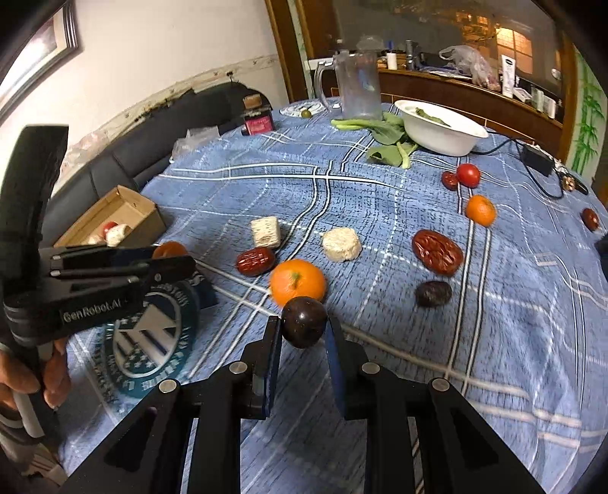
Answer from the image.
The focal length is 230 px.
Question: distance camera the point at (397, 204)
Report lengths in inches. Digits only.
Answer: 7

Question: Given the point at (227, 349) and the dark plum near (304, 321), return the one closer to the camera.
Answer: dark plum near (304, 321)

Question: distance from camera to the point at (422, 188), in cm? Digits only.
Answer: 22

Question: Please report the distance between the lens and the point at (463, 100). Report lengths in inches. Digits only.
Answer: 20

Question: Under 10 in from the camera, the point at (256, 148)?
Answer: Nope

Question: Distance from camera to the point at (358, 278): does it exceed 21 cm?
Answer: Nope

